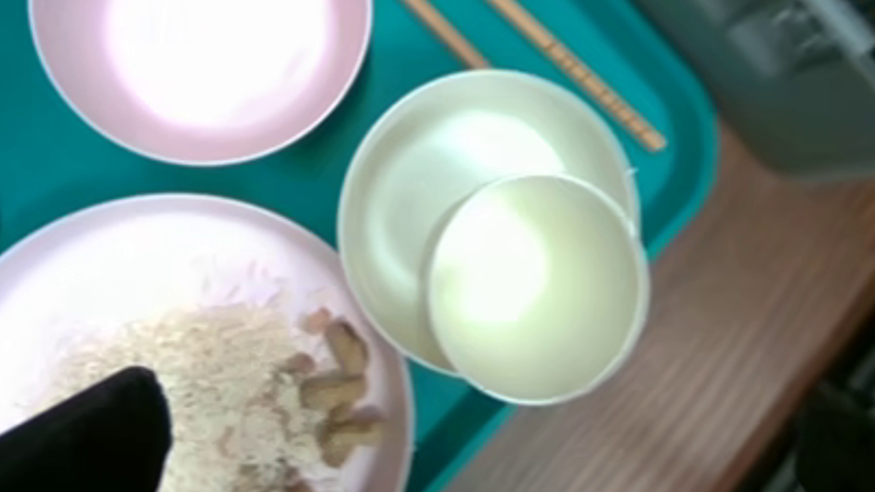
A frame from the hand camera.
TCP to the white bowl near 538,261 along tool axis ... 0.19 m
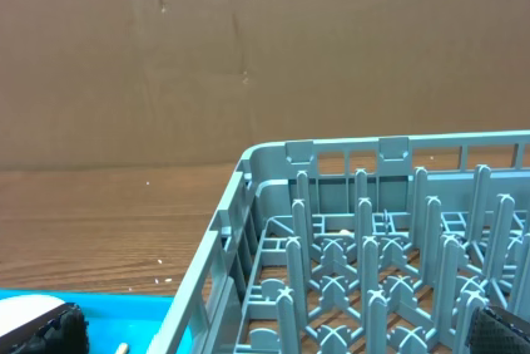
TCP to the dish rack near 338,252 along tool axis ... 0.24 m
